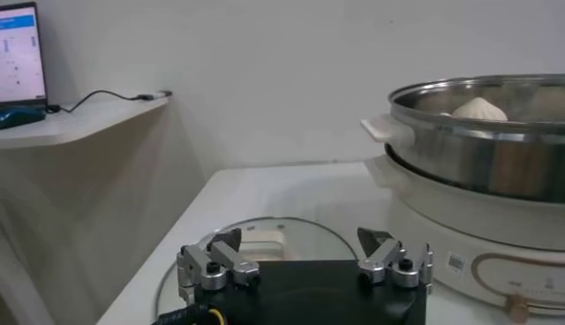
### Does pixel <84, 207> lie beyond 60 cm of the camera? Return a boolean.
true

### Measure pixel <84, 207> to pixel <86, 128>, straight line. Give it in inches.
about 21.0 in

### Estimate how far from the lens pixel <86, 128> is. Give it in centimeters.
about 47.8 cm

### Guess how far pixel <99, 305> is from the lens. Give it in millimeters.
about 1043 mm

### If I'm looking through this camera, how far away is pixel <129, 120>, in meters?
about 0.773 m

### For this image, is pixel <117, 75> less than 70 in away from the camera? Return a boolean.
true

